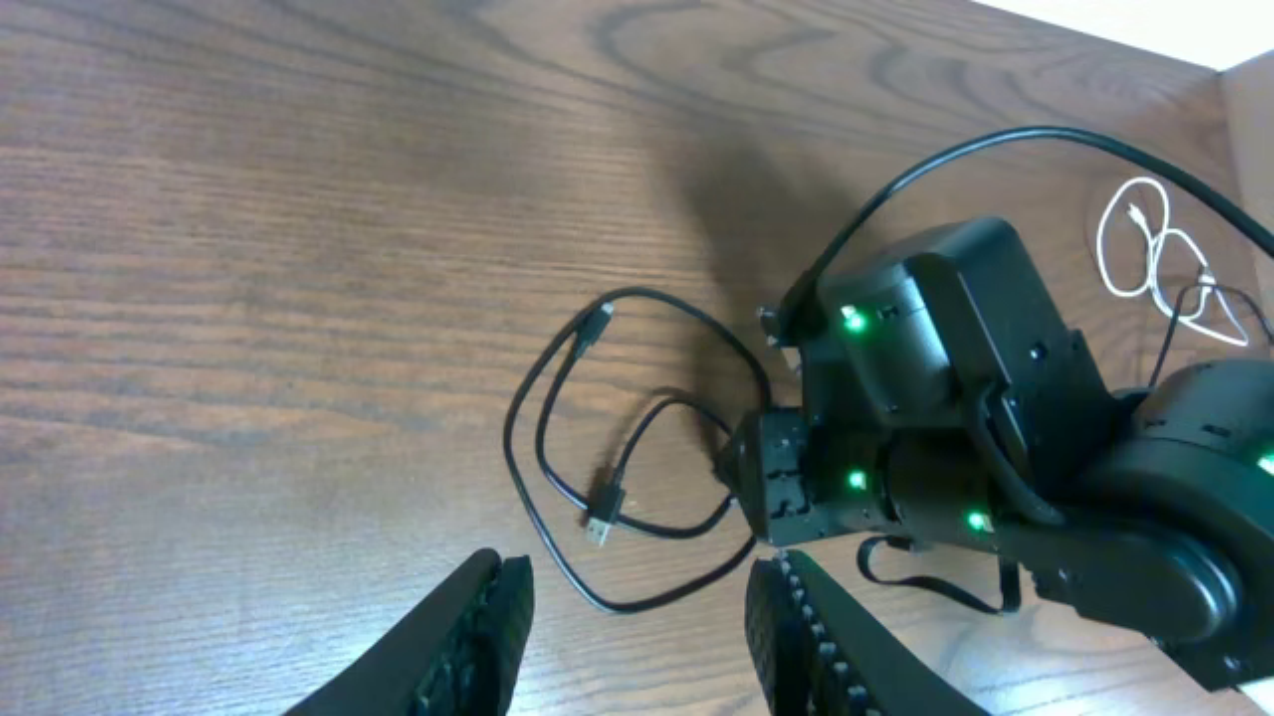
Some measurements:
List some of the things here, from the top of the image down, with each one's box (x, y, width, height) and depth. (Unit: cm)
- white cable: [1095, 177, 155, 169], 65.8 cm
- black USB cable: [504, 286, 268, 329], 37.2 cm

